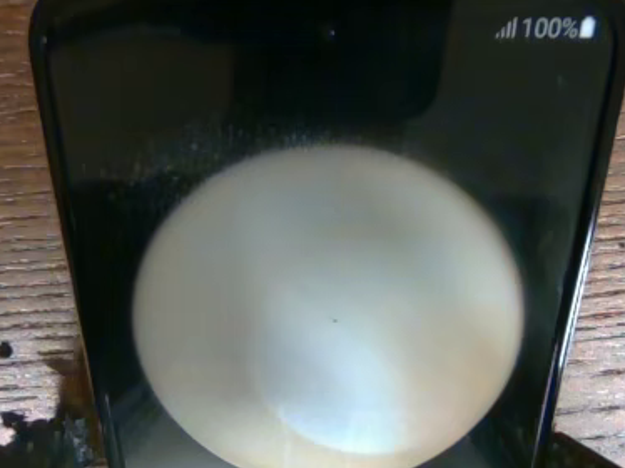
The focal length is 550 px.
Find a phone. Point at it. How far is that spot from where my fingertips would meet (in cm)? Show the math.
Where the fingertips would meet: pixel (309, 457), depth ≈ 9.5 cm
Phone: pixel (331, 127), depth ≈ 6.8 cm
Ahead = object depth − fingertip depth = 6.8 − 9.5 = -2.7 cm
Right of the fingertips ≈ 0.3 cm
Down from the fingertips ≈ -5.1 cm
Straight-line distance = √(ahead² + right² + down²) = √((-2.7)² + 0.3² + (-5.1)²) = 5.8 cm
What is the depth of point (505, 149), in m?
0.070
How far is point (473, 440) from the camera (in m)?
0.085
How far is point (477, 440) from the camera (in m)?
0.086
